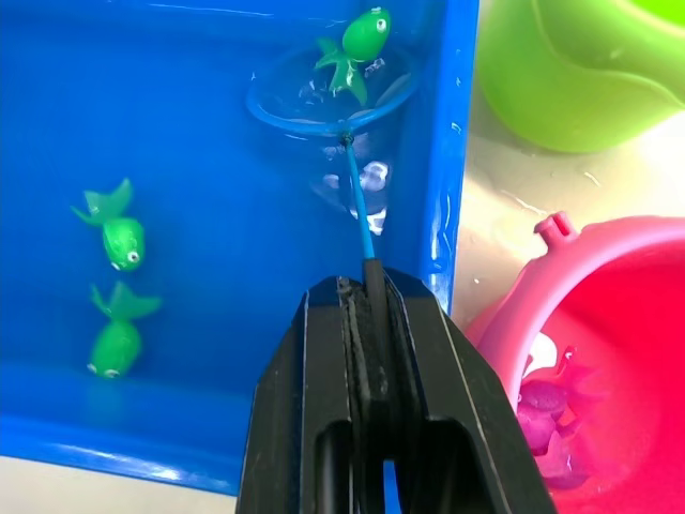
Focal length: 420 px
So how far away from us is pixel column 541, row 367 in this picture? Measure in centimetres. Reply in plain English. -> Seen from the camera, pixel column 541, row 367 lies at a depth of 17.0 centimetres.
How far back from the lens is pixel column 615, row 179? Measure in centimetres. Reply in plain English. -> Seen from the camera, pixel column 615, row 179 lies at a depth of 20.2 centimetres.
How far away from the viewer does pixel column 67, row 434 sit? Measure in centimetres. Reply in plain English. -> From where the picture was taken, pixel column 67, row 434 is about 10.4 centimetres away.
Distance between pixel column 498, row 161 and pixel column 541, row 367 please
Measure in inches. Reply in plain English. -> The 3D distance between pixel column 498, row 161 and pixel column 541, row 367 comes to 3.8 inches.
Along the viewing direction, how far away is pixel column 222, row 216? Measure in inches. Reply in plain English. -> Pixel column 222, row 216 has a depth from the camera of 7.0 inches.
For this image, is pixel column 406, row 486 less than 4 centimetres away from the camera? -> no
